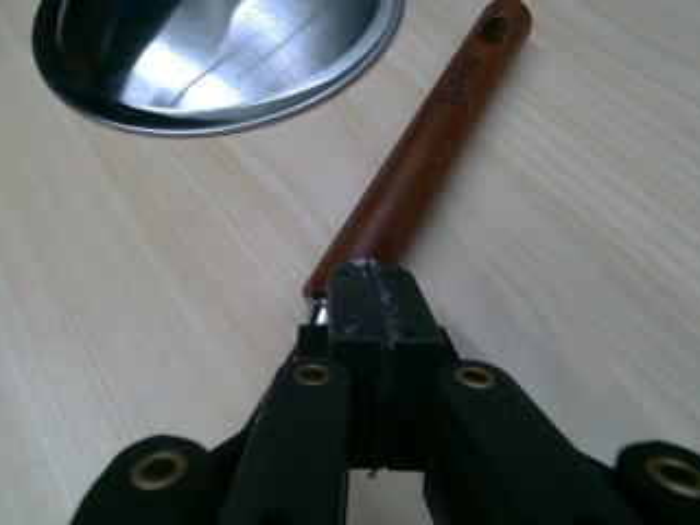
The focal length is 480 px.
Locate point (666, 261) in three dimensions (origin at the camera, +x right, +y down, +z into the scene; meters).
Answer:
(0.086, 0.000, 0.135)

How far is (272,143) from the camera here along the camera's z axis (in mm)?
156

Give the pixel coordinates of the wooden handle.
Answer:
(425, 154)

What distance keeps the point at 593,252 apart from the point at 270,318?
0.091m

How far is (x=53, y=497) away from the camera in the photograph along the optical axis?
107 millimetres

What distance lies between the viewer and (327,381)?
0.210 ft

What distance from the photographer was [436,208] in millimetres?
143

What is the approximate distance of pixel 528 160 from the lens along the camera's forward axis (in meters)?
0.151

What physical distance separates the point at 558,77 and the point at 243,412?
0.149 m

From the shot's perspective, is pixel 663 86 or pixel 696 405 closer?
pixel 696 405

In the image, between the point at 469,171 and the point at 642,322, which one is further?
the point at 469,171

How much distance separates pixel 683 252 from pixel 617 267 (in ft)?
0.062

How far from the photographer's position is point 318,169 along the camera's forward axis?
0.494ft

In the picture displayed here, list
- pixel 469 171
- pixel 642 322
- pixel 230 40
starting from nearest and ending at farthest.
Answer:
pixel 642 322 → pixel 469 171 → pixel 230 40

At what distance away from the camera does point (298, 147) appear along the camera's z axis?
0.507 feet

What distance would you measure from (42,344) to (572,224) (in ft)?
0.499

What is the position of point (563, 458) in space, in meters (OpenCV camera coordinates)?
(0.023, 0.021, 0.052)

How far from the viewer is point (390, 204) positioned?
0.116 meters
